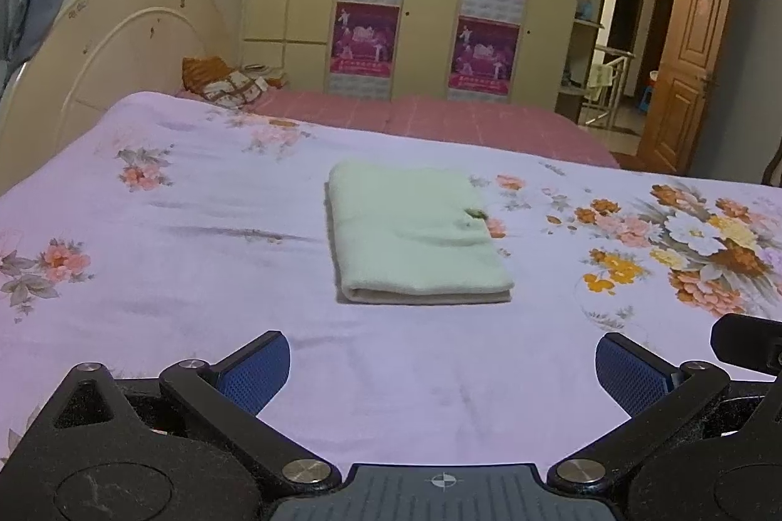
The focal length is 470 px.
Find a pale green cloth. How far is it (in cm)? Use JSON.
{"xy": [411, 235], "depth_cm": 66.4}
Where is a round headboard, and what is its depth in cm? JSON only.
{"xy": [122, 35], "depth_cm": 122.6}
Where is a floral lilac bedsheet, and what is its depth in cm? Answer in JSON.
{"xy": [174, 235], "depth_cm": 55.9}
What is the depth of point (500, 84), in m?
2.991
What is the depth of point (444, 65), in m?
2.883
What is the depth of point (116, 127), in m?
0.698
